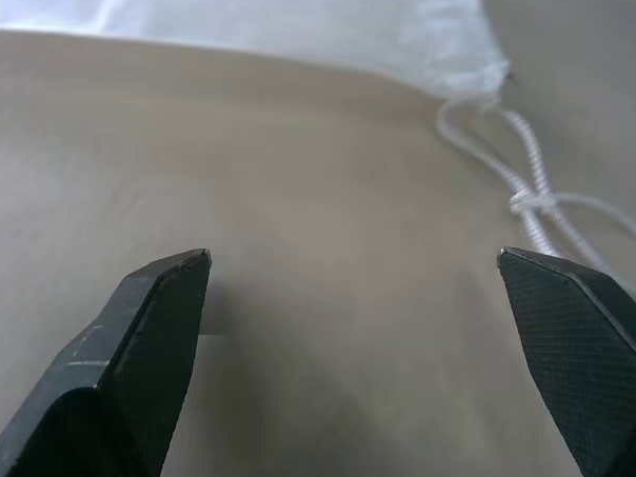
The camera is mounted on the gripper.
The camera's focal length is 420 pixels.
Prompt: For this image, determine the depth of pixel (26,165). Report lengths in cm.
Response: 11.7

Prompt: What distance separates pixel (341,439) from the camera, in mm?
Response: 93

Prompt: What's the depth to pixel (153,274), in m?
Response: 0.075

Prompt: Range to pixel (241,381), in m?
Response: 0.094

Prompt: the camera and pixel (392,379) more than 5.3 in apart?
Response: no

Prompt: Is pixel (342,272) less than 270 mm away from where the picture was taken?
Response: yes

